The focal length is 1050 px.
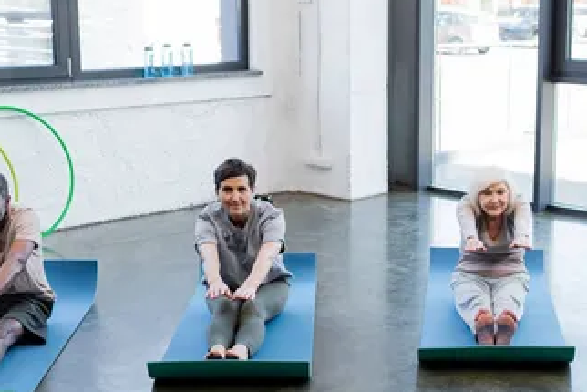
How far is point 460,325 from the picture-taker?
4441 mm

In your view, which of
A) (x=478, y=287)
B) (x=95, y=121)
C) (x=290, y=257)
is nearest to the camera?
(x=478, y=287)

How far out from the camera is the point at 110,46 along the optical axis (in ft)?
22.6

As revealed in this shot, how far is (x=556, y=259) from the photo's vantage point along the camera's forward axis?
5.67 metres

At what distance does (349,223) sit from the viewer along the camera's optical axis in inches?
263

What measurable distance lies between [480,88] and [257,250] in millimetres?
3571

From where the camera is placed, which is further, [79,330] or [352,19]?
[352,19]

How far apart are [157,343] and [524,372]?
5.05 ft

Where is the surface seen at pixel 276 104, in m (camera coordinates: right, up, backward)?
(-0.13, 0.67, -7.69)

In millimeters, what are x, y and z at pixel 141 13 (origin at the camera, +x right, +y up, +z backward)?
(-1005, 1208, -7013)

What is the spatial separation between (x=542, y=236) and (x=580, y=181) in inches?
47.3

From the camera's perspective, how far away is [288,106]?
7.71m

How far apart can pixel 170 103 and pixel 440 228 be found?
79.0 inches

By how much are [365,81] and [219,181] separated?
316 centimetres

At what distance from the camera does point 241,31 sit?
7516 mm

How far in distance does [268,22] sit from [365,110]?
3.12ft

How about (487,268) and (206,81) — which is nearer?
(487,268)

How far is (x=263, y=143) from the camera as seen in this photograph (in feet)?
25.2

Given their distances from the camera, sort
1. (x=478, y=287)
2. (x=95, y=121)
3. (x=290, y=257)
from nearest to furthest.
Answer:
(x=478, y=287) < (x=290, y=257) < (x=95, y=121)

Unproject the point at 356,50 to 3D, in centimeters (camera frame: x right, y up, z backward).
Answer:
(44, 101, -727)

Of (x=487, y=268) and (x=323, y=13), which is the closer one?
(x=487, y=268)

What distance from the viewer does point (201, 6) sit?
288 inches

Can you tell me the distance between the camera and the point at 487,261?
462 centimetres
